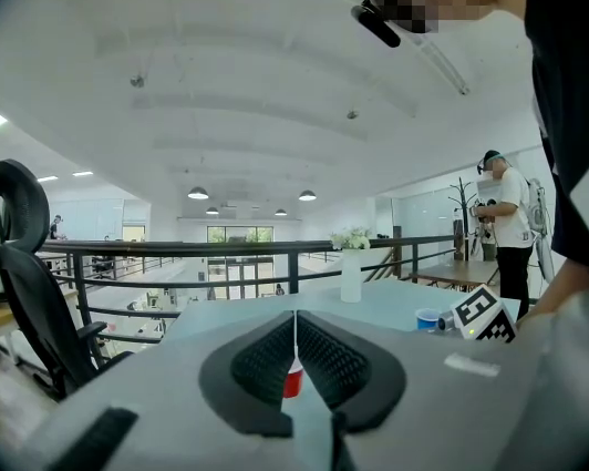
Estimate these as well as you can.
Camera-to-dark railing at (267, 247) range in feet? 3.2
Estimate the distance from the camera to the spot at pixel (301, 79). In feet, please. 7.2
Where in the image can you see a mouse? not found
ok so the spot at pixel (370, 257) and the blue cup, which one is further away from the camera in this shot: spot at pixel (370, 257)
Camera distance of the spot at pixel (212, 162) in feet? 14.8
